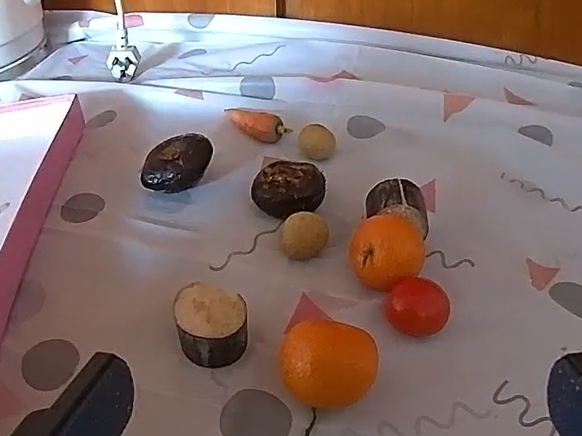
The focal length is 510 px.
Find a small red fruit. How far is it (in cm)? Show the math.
Pixel: (418, 305)
Endpoints: (392, 285), (442, 329)
Size in the image = sqrt((442 - 392)^2 + (329 - 285)^2) = 67 px
Actual size: about 3.2 cm
Distance = focal length * actual size / size in the image = 510 * 3.2 / 67 = 24.4 cm
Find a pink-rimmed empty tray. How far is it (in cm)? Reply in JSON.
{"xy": [38, 191], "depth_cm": 27.3}
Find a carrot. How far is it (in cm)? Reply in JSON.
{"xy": [254, 125], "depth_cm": 37.0}
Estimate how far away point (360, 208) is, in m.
0.32
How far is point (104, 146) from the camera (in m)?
0.35
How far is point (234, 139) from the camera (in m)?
0.37
